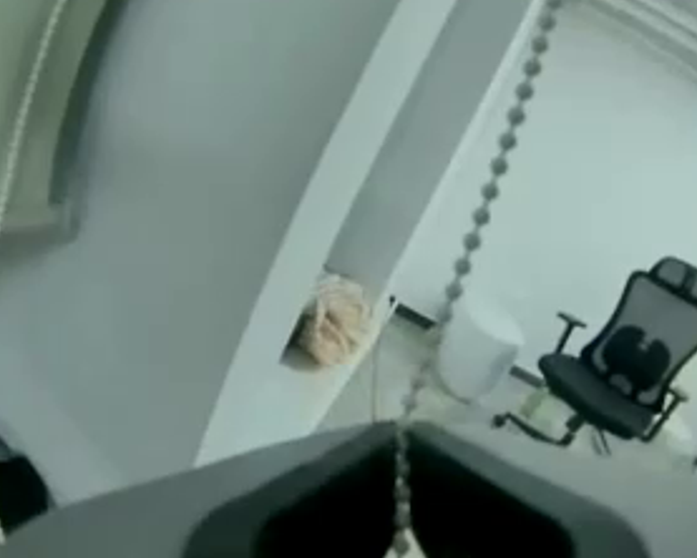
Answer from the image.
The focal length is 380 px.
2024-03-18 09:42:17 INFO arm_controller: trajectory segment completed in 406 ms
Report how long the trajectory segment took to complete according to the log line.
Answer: The trajectory segment took 406 ms to complete.
The office chair located at column 640, row 343 is how far from the surface at column 625, row 142? Roughly is fine.
Answer: About 4 ft.
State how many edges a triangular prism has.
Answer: Nine edges
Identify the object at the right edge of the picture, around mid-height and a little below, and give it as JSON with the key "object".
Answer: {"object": "black office chair"}
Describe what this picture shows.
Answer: A tilted wrist-camera view of a pale room shows a beaded chain hanging in front of the gripper, a bundle of peach-coloured cord-like material in a recess, a white rounded container and a black office chair.
Can you tell how far the surface at column 532, row 290 is from the camera? Roughly is fine.
Answer: About 8 ft.
I'm trying to figure out if the office chair located at column 640, row 343 or the surface at column 625, row 142 is closer to the camera. Which?
Answer: The office chair located at column 640, row 343.
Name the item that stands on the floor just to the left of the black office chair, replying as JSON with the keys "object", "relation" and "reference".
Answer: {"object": "white rounded bin-like item", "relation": "next to", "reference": "black office chair"}
Depth estimate for the surface at column 582, row 1, please. Roughly is fine.
Answer: About 6 ft.
